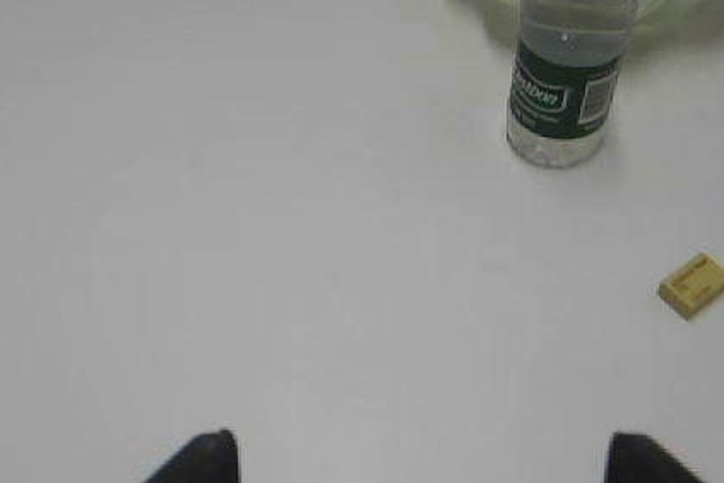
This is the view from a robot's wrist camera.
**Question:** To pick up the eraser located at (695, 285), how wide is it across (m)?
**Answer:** ~0.02 m.

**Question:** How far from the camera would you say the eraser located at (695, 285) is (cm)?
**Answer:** ~43 cm.

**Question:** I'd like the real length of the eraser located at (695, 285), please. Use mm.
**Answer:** ~36 mm.

